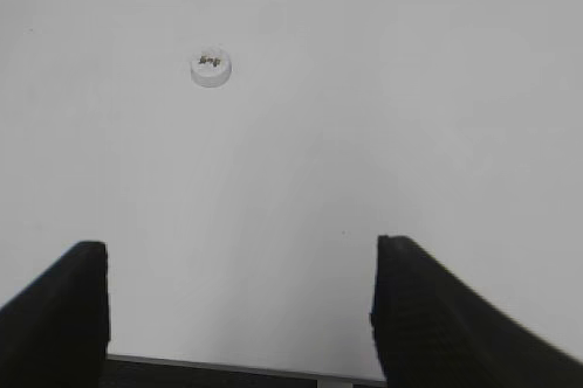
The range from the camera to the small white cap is 43 centimetres.
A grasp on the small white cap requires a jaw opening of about 3 centimetres.
